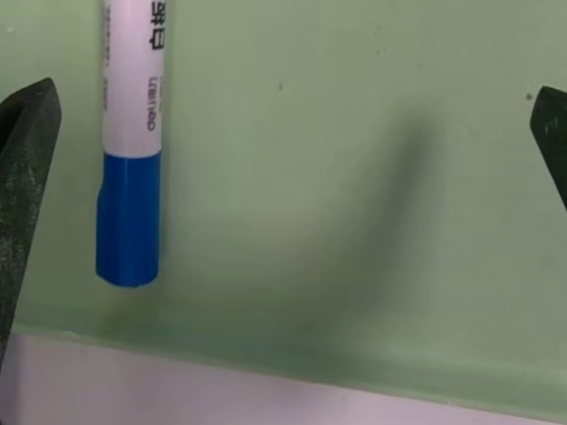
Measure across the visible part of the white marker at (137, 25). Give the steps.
Real size ≈ 1.5 cm
Edges: (103, 25), (165, 26)
Apparent size = √((165 - 103)² + (26 - 25)²) = 62 px
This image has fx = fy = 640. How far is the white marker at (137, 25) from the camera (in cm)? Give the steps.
Distance from the camera = focal length · real size / apparent size = 640 · 1.5 / 62 = 15.5 cm
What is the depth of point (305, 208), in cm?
17.9
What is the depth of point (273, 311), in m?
0.188
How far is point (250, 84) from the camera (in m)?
0.172
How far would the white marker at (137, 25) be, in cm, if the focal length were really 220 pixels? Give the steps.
Distance from the camera = focal length · real size / apparent size = 220 · 1.5 / 62 = 5.3 cm
